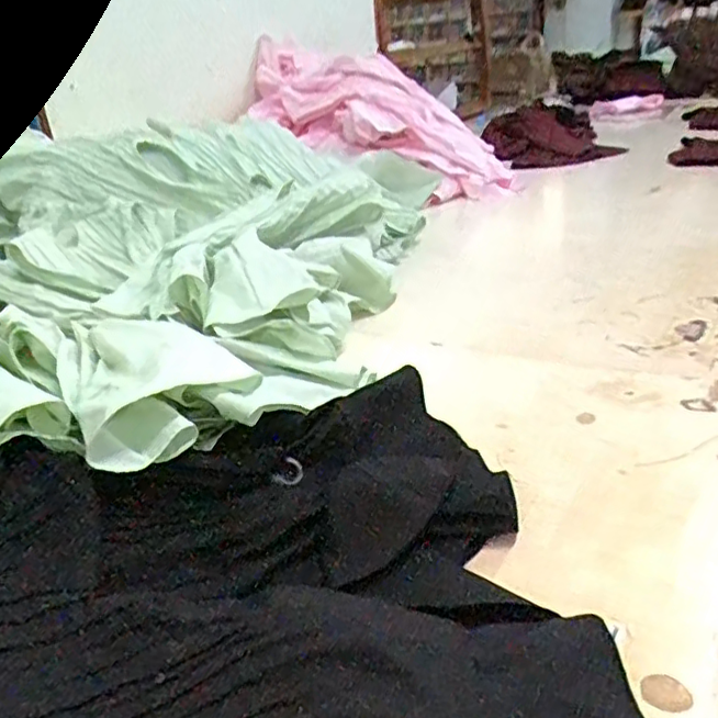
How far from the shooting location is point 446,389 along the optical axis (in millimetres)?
687

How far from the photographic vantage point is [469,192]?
1482 mm

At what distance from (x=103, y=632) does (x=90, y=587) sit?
0.056 meters

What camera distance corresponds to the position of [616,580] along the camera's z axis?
0.458 metres

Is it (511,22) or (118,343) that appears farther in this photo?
(511,22)

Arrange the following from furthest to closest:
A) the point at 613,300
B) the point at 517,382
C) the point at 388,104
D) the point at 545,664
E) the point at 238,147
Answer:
1. the point at 388,104
2. the point at 238,147
3. the point at 613,300
4. the point at 517,382
5. the point at 545,664

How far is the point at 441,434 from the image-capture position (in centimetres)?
60.7

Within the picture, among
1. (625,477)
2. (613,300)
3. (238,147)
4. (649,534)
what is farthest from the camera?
(238,147)

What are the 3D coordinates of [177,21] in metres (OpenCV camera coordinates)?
(-0.427, -0.793, 1.559)

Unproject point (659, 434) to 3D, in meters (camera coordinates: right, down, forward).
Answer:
(0.272, 0.068, 0.601)

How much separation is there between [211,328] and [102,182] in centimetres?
44.1

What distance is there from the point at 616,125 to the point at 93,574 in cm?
199.7

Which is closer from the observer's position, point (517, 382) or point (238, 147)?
point (517, 382)

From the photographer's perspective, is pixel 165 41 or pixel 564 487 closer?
pixel 564 487

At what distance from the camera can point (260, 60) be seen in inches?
63.94

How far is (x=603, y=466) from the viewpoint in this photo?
1.872ft

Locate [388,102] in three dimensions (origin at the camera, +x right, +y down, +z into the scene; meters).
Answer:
(0.065, -0.569, 1.472)

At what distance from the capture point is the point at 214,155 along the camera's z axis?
44.07 inches

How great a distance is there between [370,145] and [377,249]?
0.434m

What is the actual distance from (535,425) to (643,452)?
0.098 m

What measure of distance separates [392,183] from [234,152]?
0.397 meters

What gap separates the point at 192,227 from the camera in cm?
103.0

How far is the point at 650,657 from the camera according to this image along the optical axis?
398 mm
